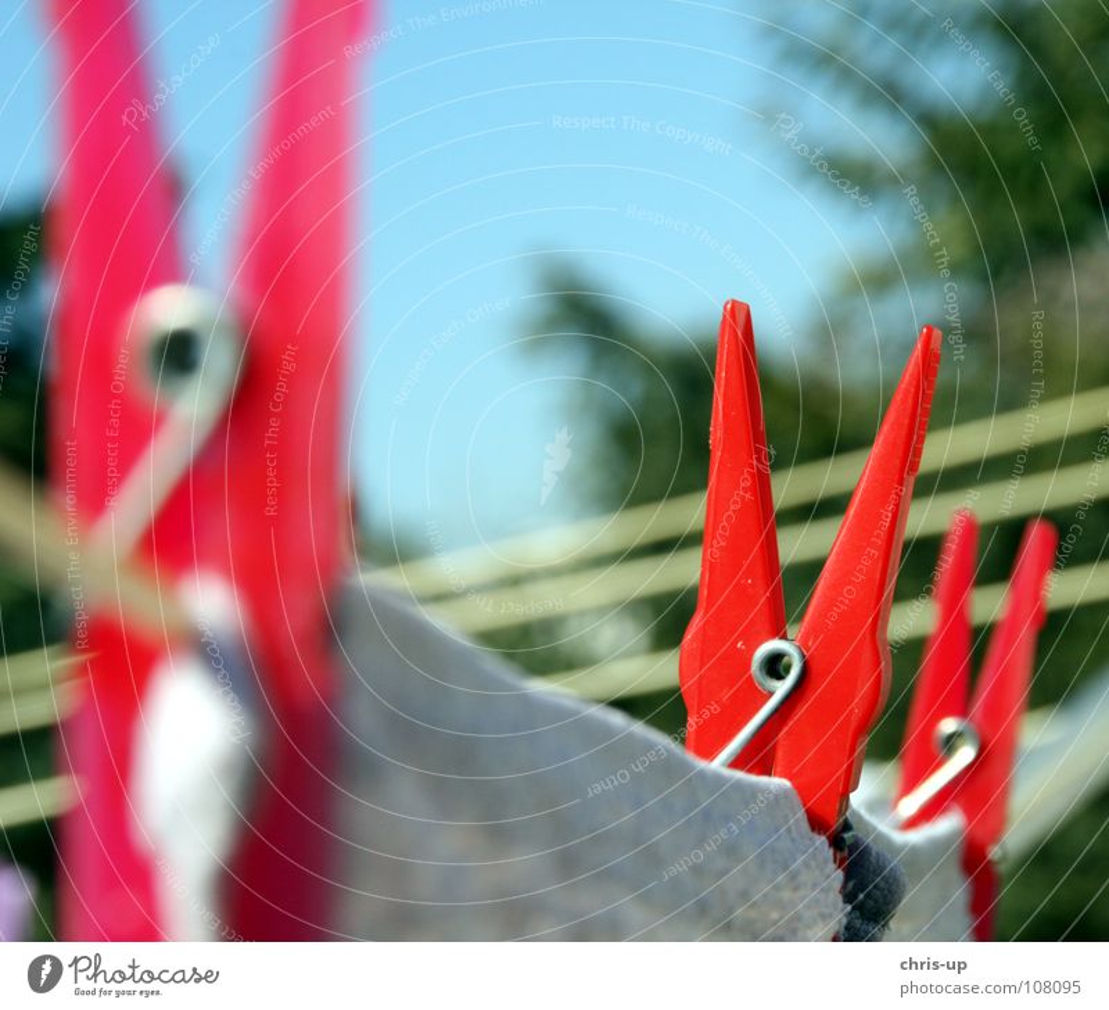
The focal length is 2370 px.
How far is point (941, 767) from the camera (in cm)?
36.4
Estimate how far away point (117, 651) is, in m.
0.238
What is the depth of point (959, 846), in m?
0.343
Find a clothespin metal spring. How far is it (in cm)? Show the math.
Pixel: (775, 683)
Edge pixels: (728, 766), (793, 641)
Apparent size = √((793 - 728)² + (766 - 641)²) = 141 px
Actual size ≈ 1.7 cm
Distance = focal length × actual size / apparent size = 2370 × 1.7 / 141 = 28.6 cm
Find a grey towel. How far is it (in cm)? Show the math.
Pixel: (546, 809)
Edge pixels: (343, 734), (842, 913)
Apparent size = √((842 - 343)² + (913 - 734)²) = 530 px
Actual size ≈ 5.5 cm
Distance = focal length × actual size / apparent size = 2370 × 5.5 / 530 = 24.6 cm
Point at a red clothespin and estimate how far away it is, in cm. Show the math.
Pixel: (747, 601)
Edge pixels: (747, 310), (810, 822)
Apparent size = √((810 - 747)² + (822 - 310)²) = 516 px
Actual size ≈ 6.3 cm
Distance = focal length × actual size / apparent size = 2370 × 6.3 / 516 = 28.9 cm
